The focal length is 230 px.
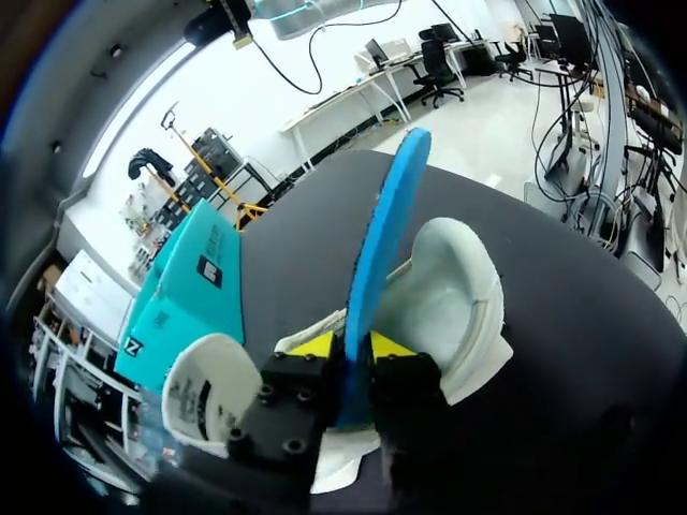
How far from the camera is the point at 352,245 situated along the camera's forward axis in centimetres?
31.6

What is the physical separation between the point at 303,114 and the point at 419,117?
145.7cm

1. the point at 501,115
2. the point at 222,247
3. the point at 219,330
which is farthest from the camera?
the point at 501,115

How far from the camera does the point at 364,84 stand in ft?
7.071

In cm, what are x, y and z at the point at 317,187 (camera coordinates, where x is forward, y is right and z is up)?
(52.0, -7.4, 15.6)

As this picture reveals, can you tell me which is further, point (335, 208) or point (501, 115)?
point (501, 115)

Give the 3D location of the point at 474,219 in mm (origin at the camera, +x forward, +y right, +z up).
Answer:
(234, 148, 39)

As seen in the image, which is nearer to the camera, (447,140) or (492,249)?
(492,249)

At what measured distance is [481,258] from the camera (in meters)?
0.094

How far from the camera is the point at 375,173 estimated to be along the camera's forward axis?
419 mm

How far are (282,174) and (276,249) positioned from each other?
2774 millimetres

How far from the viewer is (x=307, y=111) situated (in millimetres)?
2293

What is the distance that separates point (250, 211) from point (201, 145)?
1.008 m

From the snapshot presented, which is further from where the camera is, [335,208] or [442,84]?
[442,84]

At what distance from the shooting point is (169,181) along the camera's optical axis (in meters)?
1.769

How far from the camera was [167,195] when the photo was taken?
2.067 m

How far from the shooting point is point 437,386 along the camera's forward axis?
0.064m

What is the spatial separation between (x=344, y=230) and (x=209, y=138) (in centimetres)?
252.1

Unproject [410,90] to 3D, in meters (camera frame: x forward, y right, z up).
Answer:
(2.775, 0.972, 2.535)

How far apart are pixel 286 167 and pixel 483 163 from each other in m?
2.426

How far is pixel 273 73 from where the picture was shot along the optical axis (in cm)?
203.9

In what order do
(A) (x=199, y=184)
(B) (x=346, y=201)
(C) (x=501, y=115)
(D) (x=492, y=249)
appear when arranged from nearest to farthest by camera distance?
1. (D) (x=492, y=249)
2. (B) (x=346, y=201)
3. (C) (x=501, y=115)
4. (A) (x=199, y=184)

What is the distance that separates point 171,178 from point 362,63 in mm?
2915
